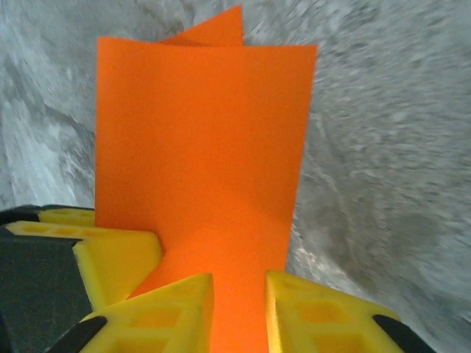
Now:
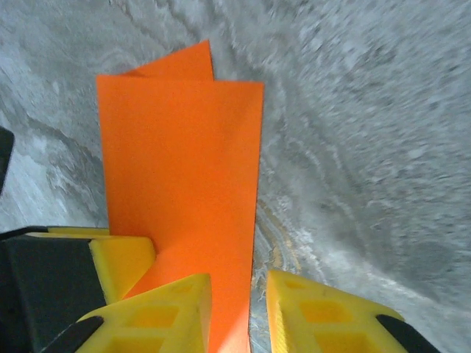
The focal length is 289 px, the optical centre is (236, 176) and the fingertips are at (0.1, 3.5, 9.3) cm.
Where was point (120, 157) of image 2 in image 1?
[119, 138]
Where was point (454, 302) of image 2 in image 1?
[437, 280]
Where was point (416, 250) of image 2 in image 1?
[399, 223]
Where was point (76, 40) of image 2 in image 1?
[88, 25]
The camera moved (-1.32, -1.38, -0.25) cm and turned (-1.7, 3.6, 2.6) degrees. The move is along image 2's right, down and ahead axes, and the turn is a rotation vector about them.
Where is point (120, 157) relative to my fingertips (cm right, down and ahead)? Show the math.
Match in image 1: (119, 138)
Lens distortion: small
With the camera's turn undone = (119, 138) rotated by (1.7, -3.6, -2.6) degrees = (95, 134)
Disparity in x = 95 − 120 = -25 px
Pixels from centre = 95 − 236 = -141 px
Depth = (focal length × move right − pixels from centre × move ahead) ÷ disparity = (289 × (-1.32) − (-141) × (-0.25)) ÷ (-25) = (-381.48 − 35.25) ÷ (-25) = -416.73 ÷ (-25) = 16.7 cm
Right of the camera = (x − centre x) × depth ÷ focal length = (120 − 236) × 16.7 ÷ 289 = -6.7 cm
Down from the camera = (y − centre y) × depth ÷ focal length = (157 − 176) × 16.7 ÷ 289 = -1.1 cm
From the fingertips = (right, down, depth) − fingertips = (-6.7, -1.1, 16.7) − (0.1, 3.5, 9.3) = (-6.8, -4.6, 7.4) cm
Between the fingers? no
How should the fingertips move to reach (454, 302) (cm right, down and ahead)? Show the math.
Match in image 1: (437, 280)
Lens distortion: small
With the camera's turn undone = (437, 280) rotated by (1.7, -3.6, -2.6) degrees = (413, 258)
Disparity in y = 258 − 302 = -44 px
Pixels from centre = 258 − 176 = 82 px
Depth = (focal length × move down − pixels from centre × move ahead) ÷ disparity = (289 × (-1.38) − 82 × (-0.25)) ÷ (-44) = (-398.82 − (-20.5)) ÷ (-44) = -378.32 ÷ (-44) = 8.6 cm
Right of the camera = (x − centre x) × depth ÷ focal length = (454 − 236) × 8.6 ÷ 289 = 6.5 cm
Down from the camera = (y − centre y) × depth ÷ focal length = (302 − 176) × 8.6 ÷ 289 = 3.7 cm
From the fingertips = (right, down, depth) − fingertips = (6.5, 3.7, 8.6) − (0.1, 3.5, 9.3) = (6.4, 0.2, -0.7) cm
Between the fingers? no
